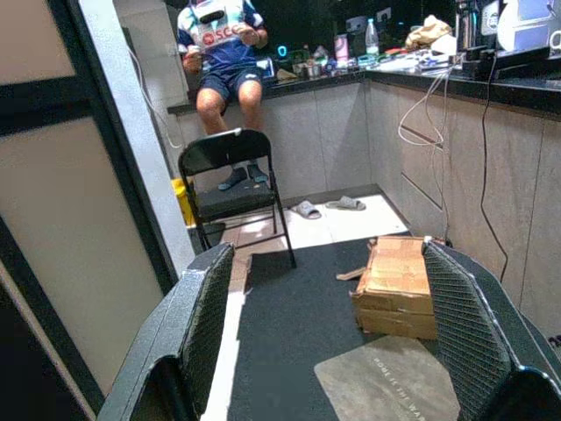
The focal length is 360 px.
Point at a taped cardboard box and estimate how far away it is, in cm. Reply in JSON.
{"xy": [394, 291], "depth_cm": 108.7}
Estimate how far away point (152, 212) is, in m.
0.952
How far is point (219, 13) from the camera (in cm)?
165.2
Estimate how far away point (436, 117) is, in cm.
117.2
